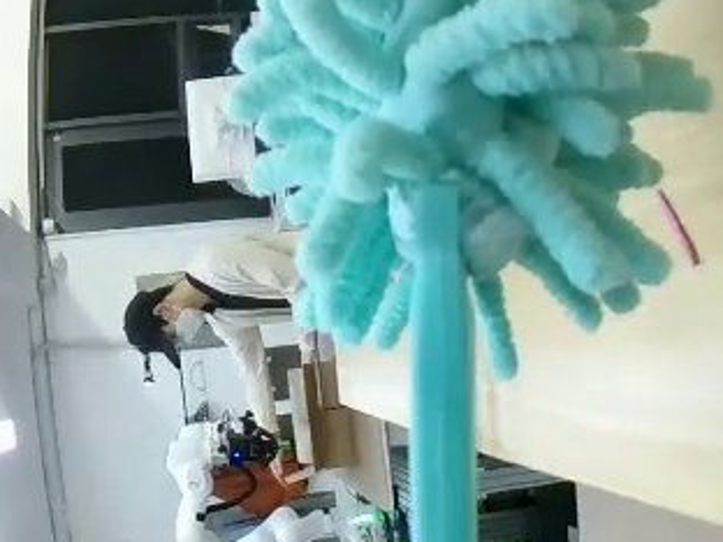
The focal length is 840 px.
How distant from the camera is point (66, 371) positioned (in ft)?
19.86

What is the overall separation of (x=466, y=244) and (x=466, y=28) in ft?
0.11

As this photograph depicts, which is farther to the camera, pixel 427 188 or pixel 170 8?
pixel 170 8

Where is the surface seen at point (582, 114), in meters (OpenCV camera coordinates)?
(0.035, -0.026, 0.132)

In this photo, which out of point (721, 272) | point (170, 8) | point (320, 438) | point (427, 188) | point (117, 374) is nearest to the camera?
point (427, 188)

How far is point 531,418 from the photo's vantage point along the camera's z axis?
34.6 centimetres

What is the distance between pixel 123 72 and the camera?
664.4 cm

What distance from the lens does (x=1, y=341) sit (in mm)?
4929

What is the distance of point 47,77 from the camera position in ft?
21.40

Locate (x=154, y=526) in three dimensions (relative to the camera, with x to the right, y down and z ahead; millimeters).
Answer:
(-1589, 1884, 5990)

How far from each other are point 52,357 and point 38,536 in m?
1.49

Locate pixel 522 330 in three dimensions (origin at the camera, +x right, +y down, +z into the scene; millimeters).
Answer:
(68, 24, 349)

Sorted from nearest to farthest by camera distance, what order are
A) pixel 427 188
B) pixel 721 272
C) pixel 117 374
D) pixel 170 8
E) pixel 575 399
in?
pixel 427 188 < pixel 721 272 < pixel 575 399 < pixel 117 374 < pixel 170 8

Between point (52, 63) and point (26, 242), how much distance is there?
1635 mm

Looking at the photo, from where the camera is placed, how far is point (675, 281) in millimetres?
232

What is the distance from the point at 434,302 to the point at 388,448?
7.290 feet

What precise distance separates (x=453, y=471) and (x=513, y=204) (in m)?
0.04

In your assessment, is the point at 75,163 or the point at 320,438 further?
the point at 75,163

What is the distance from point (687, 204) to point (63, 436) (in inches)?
248.55

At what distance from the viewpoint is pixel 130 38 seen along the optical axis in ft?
21.88

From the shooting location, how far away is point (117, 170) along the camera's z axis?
658.0 cm

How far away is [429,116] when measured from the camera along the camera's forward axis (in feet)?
0.42
